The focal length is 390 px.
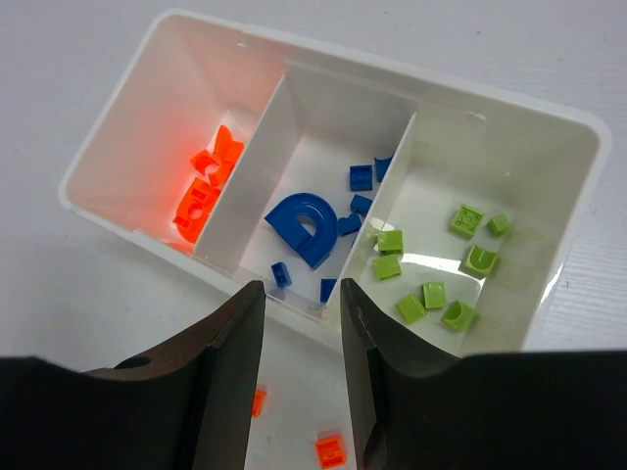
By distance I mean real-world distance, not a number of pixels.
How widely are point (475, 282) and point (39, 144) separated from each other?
1.323 feet

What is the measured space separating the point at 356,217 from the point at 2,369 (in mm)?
243

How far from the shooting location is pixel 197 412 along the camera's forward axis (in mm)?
64

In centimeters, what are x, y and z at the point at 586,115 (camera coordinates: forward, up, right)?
(17.1, 5.5, 12.1)

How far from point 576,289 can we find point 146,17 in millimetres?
433

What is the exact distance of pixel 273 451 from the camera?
0.257 metres

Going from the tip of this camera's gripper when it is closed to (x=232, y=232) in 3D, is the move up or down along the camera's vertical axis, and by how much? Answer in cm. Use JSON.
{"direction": "up", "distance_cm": 2.3}

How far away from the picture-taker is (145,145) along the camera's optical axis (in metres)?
0.268

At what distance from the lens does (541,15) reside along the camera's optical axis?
287 mm

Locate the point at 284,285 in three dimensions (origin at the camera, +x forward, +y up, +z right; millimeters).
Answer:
(271, -33, -22)

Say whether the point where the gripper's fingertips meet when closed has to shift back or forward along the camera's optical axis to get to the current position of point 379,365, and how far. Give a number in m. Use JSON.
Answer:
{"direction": "back", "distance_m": 0.080}

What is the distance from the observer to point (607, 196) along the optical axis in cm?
24.8

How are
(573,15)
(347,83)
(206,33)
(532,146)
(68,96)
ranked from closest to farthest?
(532,146), (347,83), (206,33), (573,15), (68,96)

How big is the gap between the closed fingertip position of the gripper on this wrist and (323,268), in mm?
124

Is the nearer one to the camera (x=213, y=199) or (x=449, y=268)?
(x=449, y=268)

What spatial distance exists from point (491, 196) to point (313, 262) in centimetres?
12.7

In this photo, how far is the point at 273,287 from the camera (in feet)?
0.916

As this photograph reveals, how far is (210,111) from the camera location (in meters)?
0.310

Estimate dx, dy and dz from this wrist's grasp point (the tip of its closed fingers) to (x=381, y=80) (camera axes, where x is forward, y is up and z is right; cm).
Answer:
(5.9, 10.4, 4.1)

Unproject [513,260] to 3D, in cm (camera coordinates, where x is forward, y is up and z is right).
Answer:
(21.5, -1.3, 11.1)

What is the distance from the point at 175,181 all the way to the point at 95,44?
0.649 feet

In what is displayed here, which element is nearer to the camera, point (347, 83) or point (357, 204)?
point (347, 83)

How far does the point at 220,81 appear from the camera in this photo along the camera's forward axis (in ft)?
0.958

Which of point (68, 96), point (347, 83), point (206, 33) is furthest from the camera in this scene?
point (68, 96)

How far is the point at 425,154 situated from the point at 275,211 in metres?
0.108

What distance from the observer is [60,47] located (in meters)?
0.390

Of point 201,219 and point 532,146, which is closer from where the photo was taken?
point 532,146
